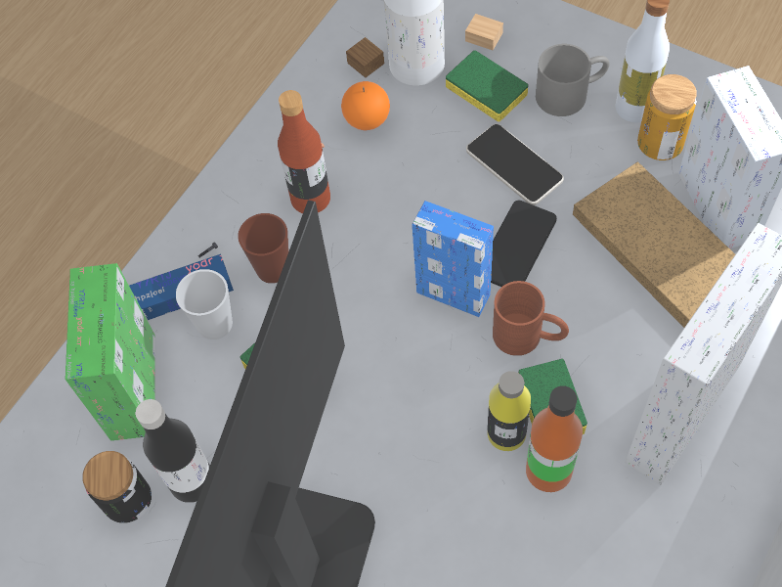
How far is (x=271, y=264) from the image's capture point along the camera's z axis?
1.543 meters

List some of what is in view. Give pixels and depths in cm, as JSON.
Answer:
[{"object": "bottle", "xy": [301, 156], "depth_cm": 152.9}]

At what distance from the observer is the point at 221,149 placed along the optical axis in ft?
5.642

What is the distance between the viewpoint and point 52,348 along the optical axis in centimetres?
238.5

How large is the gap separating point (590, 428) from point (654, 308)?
0.203 metres

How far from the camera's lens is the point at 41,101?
271.4cm

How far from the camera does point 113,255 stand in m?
2.490

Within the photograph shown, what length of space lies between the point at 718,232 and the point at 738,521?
40.8cm

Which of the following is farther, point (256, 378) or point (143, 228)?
point (143, 228)

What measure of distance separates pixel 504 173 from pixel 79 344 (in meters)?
0.672

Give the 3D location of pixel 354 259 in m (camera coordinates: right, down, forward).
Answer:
(-0.053, -0.049, 1.612)

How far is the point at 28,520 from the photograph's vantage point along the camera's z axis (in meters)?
1.449

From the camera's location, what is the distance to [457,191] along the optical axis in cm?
165.9

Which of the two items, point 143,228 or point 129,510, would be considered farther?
point 143,228

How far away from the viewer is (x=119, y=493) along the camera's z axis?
53.50 inches

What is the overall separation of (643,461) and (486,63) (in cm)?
68.1

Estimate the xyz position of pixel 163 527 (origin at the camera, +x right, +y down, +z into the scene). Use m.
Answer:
(-0.291, 0.300, 1.434)
